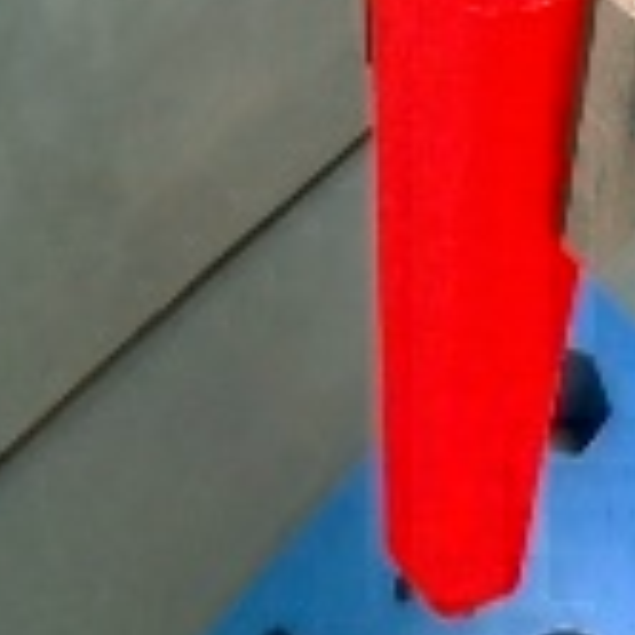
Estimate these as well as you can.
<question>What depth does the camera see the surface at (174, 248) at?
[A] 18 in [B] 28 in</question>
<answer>A</answer>
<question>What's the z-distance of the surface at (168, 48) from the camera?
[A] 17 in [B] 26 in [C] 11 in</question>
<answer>A</answer>
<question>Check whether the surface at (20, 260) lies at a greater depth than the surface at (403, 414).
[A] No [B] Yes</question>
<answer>B</answer>
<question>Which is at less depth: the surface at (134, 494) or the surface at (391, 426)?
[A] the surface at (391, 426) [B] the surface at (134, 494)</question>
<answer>A</answer>
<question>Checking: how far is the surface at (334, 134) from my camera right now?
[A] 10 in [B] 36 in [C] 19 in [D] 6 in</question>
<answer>C</answer>
